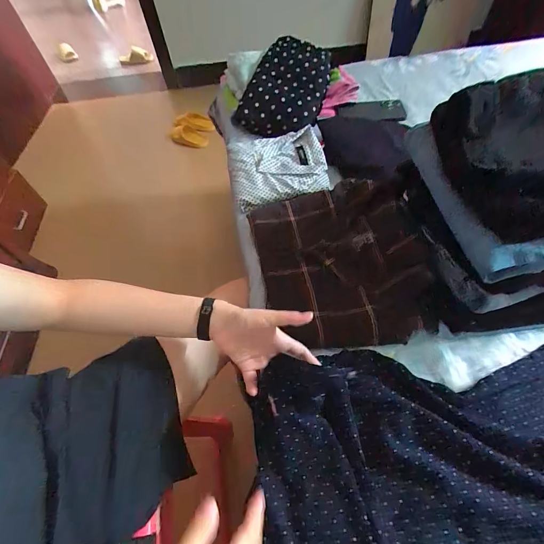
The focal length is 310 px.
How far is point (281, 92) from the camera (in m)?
0.726
